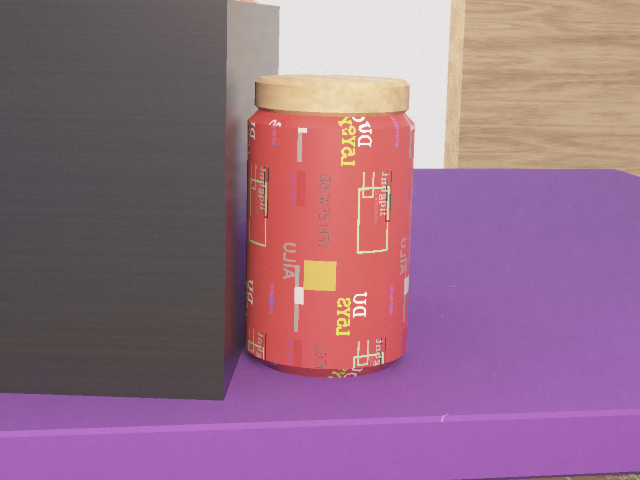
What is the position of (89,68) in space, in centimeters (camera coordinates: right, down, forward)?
(-9.5, -7.1, 48.2)

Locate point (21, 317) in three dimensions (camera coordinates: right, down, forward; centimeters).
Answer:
(-12.8, 3.3, 50.3)

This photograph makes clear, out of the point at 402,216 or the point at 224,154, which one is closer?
the point at 224,154

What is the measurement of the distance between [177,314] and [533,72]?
1.915 meters

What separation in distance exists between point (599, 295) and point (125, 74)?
36.0cm

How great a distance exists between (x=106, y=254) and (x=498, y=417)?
18.0 centimetres

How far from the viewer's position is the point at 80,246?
0.496m

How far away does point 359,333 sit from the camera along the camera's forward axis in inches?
21.04

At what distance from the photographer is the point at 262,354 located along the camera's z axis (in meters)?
0.547

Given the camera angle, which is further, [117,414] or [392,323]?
[392,323]

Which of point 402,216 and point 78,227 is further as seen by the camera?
point 402,216

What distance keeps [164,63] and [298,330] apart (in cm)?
13.7

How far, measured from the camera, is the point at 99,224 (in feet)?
1.619

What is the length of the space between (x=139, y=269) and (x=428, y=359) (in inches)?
6.23

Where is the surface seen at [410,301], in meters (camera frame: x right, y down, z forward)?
(0.053, 0.036, 0.692)

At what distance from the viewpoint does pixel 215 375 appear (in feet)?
1.654

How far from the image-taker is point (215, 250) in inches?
19.44

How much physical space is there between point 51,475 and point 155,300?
84 mm

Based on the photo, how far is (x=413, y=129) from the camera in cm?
54.4

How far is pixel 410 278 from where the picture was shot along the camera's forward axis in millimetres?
753

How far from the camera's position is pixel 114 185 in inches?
19.30
